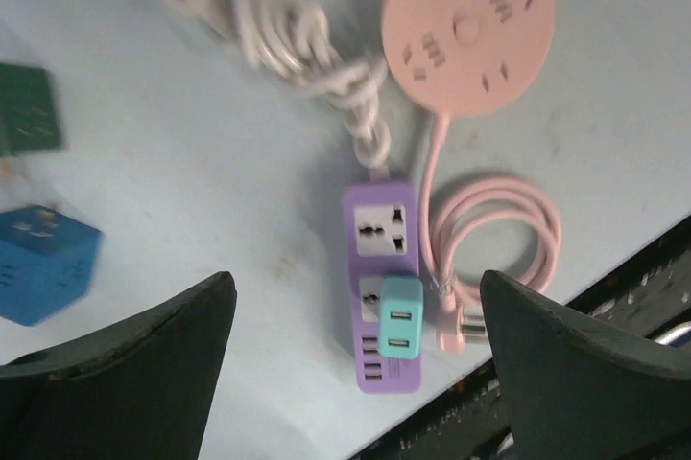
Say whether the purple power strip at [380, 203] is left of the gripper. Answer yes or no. No.
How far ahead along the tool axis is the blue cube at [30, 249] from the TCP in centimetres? Roughly 8.0 cm.
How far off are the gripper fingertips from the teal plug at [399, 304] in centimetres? Roughly 9.7 cm.
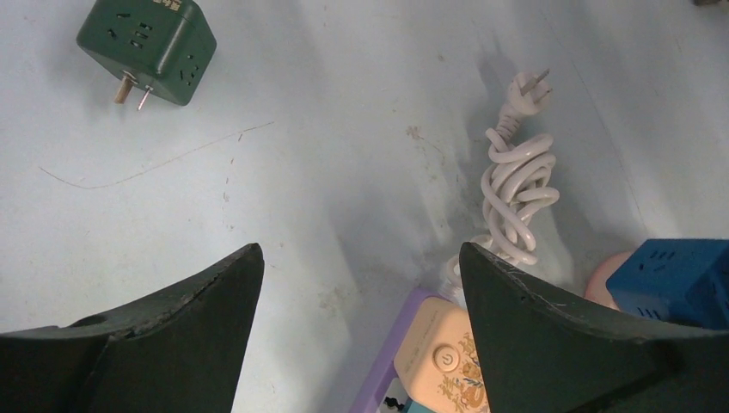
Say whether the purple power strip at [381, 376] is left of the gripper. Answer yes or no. No.
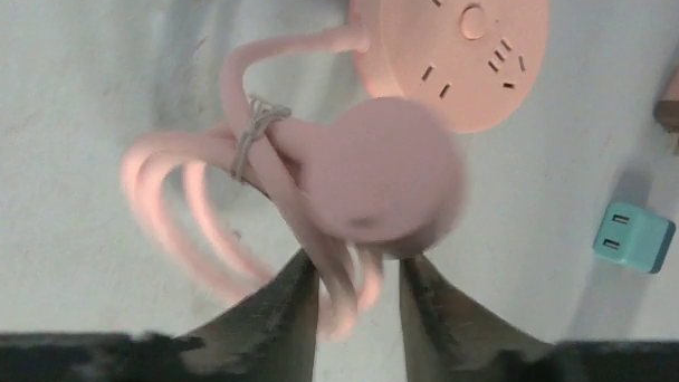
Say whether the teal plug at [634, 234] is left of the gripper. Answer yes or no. No.
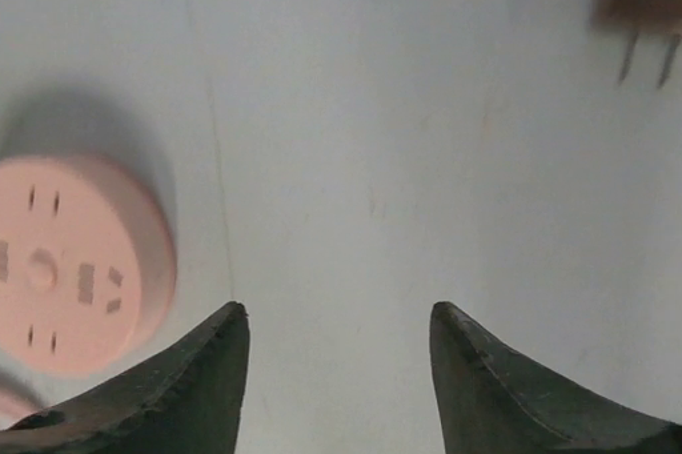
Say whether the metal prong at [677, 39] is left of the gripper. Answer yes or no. No.
